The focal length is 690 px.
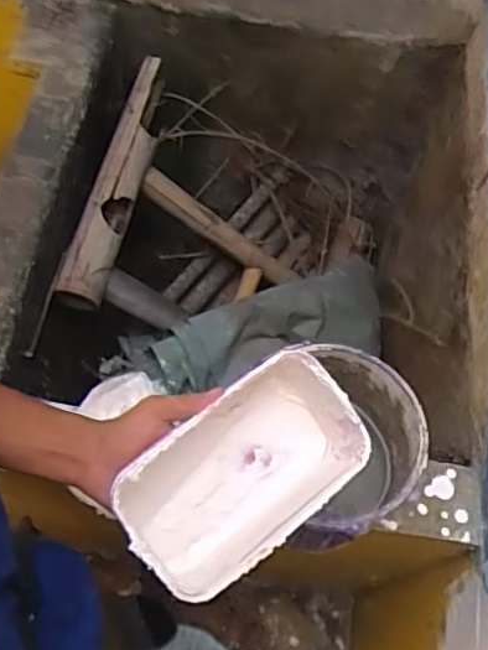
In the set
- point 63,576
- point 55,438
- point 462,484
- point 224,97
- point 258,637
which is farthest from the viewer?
point 258,637

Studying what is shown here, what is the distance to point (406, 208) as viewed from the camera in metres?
1.57

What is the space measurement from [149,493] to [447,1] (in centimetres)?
94.9

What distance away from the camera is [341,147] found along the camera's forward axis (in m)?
1.43

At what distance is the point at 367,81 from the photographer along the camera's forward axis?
1.28m

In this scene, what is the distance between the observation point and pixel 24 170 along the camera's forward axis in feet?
3.44

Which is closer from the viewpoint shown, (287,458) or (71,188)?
(287,458)

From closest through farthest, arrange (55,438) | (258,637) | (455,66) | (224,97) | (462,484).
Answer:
(55,438) → (462,484) → (455,66) → (224,97) → (258,637)

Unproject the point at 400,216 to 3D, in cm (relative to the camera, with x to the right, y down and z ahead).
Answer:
(35.0, -24.4, 154.7)

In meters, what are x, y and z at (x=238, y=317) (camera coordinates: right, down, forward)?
(-0.010, -0.013, 1.167)

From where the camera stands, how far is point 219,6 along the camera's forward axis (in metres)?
1.18

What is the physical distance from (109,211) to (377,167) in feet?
2.17

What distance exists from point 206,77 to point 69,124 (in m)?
0.33

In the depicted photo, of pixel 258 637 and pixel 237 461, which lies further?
pixel 258 637

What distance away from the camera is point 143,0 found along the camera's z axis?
1.19 metres

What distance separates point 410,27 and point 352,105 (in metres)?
0.20

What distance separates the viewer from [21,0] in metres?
1.23

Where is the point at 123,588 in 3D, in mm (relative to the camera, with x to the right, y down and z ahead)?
(-249, 542, 1416)

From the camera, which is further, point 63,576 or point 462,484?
point 462,484

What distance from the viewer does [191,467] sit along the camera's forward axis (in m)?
0.56

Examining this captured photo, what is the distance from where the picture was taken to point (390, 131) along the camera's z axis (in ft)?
4.52

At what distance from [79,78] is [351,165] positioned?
0.62 metres

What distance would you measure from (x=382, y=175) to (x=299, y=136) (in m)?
0.24
